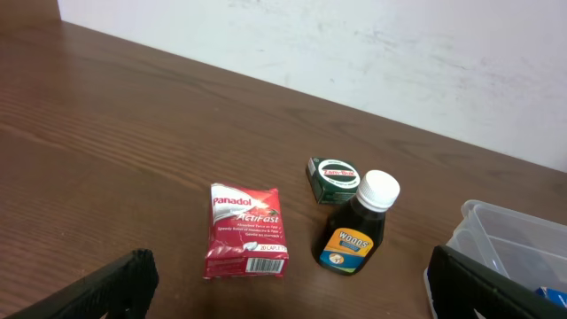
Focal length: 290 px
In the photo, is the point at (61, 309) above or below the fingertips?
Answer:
Below
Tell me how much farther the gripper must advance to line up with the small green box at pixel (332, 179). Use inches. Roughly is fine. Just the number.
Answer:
9
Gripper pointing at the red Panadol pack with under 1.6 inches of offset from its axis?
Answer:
No
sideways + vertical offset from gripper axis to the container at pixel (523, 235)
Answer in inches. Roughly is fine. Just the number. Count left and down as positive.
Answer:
-9, 4
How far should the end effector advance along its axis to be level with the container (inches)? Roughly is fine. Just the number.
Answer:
5
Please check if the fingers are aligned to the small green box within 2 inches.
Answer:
No
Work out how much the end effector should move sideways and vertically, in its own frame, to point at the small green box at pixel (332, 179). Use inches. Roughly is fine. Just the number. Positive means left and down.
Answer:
-2, 4
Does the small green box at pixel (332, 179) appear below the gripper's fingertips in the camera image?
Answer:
No
